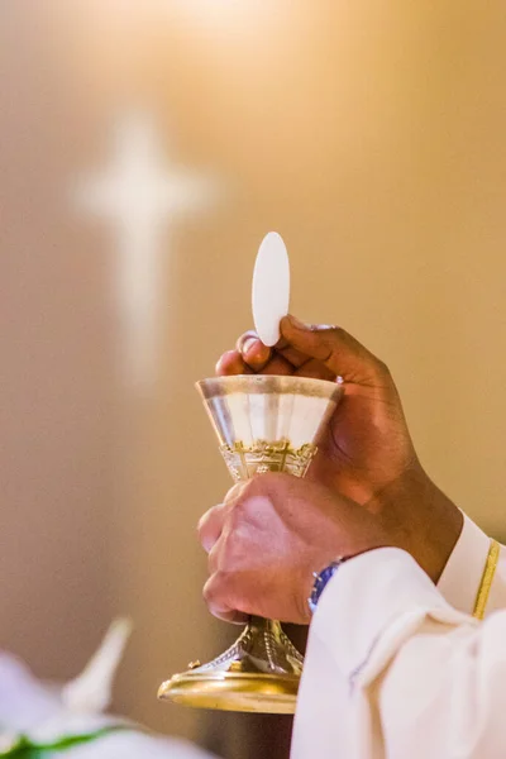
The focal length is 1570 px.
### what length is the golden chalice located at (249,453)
Approximately 0.210 m.

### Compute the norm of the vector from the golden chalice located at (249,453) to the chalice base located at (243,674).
Approximately 0.142 m.

